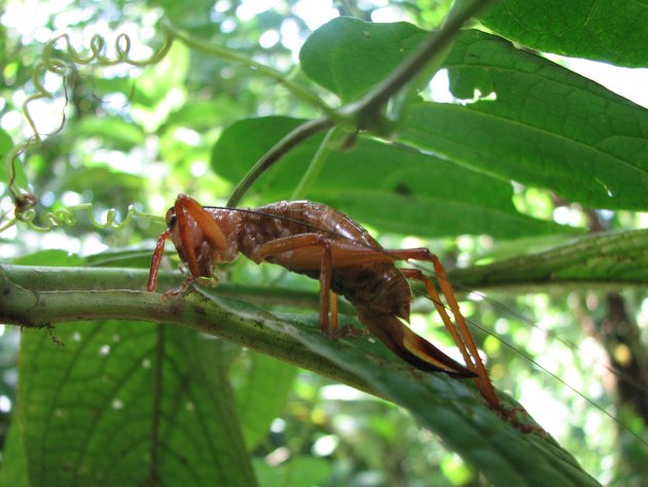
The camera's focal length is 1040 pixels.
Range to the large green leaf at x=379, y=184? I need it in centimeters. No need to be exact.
19 centimeters
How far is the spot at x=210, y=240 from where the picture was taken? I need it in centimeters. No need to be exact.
17 centimeters
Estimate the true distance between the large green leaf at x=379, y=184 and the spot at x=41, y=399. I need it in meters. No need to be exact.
0.07 meters
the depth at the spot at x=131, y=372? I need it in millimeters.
171 millimeters
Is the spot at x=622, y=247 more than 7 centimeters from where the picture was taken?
yes
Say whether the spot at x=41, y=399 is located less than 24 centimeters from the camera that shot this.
yes
